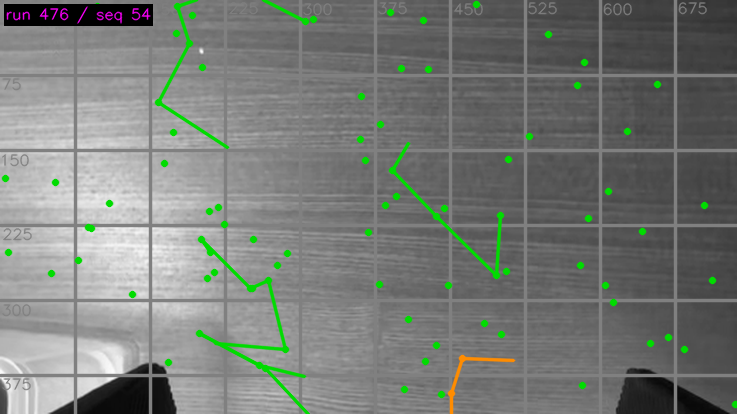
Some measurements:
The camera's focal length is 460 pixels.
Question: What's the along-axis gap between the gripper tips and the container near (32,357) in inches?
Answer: The container near (32,357): 7.3 inches.

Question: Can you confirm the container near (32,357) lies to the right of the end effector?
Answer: no

